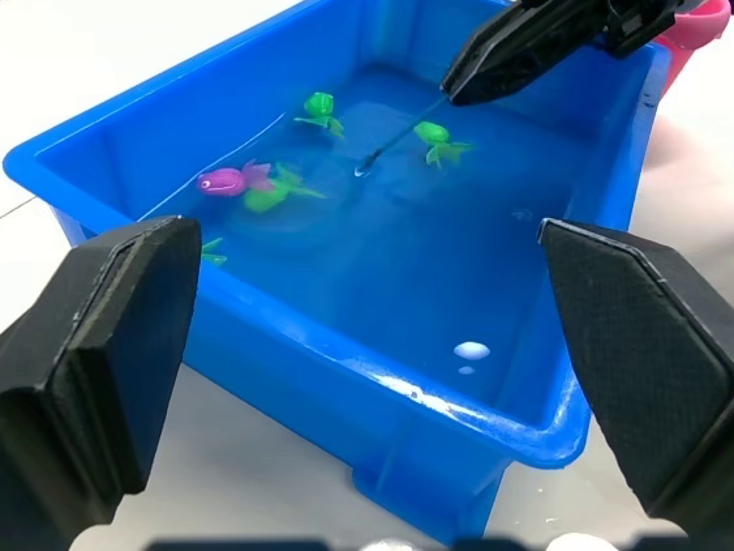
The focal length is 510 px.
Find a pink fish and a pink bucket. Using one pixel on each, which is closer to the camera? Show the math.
Pink fish: pixel (227, 182), depth ≈ 25.4 cm
Pink bucket: pixel (699, 26), depth ≈ 30.3 cm
Comparison: 25.4 < 30.3
Closer to the camera: pink fish
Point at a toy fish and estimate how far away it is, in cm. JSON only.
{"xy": [258, 201], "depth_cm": 25.6}
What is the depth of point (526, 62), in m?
0.229
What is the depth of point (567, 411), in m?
0.128
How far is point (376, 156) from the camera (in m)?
0.294
